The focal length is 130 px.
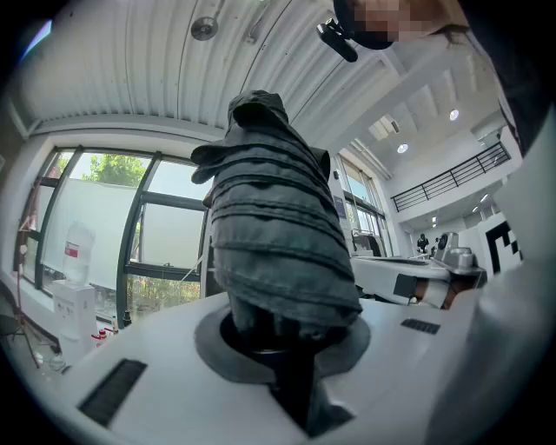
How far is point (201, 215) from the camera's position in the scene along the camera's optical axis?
1.54 m

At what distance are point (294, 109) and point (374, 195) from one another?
14.787 ft

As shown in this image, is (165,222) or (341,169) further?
(341,169)

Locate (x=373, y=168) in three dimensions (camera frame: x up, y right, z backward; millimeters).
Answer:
(2197, 3832, -4407)

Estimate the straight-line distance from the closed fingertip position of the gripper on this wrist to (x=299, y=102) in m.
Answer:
1.89

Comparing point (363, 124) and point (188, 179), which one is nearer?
point (363, 124)

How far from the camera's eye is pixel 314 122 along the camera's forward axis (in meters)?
1.51

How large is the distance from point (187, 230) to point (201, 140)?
1198mm

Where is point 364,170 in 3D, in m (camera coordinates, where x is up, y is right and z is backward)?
(1.999, 3.294, -4.359)

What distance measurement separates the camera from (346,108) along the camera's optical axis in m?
1.20

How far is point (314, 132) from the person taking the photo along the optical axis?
1662 millimetres

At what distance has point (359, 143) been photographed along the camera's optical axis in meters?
3.55

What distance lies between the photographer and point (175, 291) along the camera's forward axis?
1114mm

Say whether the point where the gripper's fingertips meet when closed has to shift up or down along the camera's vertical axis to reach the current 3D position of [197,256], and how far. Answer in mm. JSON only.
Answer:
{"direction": "down", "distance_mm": 358}

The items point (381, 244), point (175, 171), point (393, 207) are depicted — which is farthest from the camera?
point (393, 207)

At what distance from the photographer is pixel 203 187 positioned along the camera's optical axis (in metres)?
1.64

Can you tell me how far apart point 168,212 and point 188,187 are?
420 millimetres

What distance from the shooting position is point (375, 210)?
3.83 metres

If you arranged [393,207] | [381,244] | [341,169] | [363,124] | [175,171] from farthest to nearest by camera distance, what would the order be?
[393,207] → [341,169] → [381,244] → [175,171] → [363,124]

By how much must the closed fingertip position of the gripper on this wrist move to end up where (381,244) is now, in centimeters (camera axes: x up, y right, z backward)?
(-39.9, 207.6, -214.0)

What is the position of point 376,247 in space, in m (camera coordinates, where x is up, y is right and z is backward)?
(-0.472, 1.846, -2.132)

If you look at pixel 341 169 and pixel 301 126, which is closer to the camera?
pixel 301 126

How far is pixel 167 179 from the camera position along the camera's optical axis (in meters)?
1.41

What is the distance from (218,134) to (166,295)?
2.05 m

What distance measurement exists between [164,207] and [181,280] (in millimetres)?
908

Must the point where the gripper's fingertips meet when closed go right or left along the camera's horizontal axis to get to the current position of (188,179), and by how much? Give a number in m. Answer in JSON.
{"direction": "left", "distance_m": 1.266}

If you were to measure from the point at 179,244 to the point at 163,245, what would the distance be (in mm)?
195
